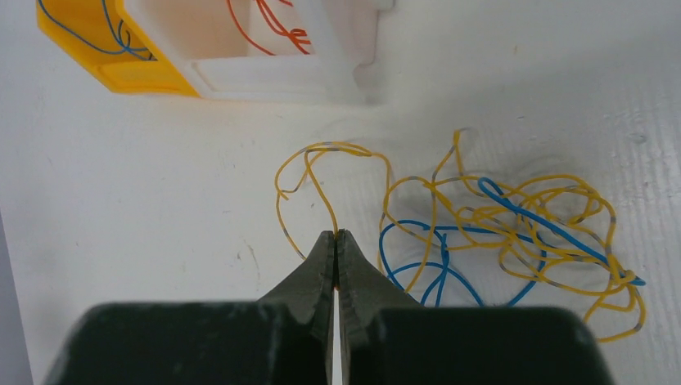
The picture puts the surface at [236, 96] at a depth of 0.212 m.
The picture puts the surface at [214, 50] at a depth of 0.220 m.
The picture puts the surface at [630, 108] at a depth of 0.138 m.
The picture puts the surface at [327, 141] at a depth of 0.217 m.
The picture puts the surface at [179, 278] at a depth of 0.318 m.
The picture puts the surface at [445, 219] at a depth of 0.183 m.
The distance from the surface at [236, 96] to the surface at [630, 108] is 0.194 m.
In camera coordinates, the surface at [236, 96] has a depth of 0.214 m.
